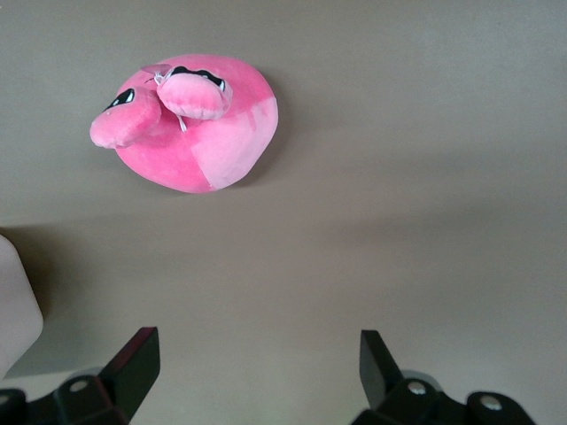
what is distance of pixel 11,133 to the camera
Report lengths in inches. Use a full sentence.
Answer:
Measured from the camera, pixel 11,133 is 18.2 inches away.
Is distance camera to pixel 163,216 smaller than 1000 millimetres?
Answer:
yes
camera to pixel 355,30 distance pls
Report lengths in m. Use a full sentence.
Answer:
From the lens, pixel 355,30 is about 0.424 metres away.
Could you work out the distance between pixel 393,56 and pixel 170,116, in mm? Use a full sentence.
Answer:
Pixel 393,56 and pixel 170,116 sit about 297 millimetres from each other.
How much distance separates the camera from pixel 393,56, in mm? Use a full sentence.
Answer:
The range from the camera to pixel 393,56 is 432 millimetres.
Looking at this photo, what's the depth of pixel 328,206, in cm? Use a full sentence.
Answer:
In camera coordinates, pixel 328,206 has a depth of 49.1 centimetres.
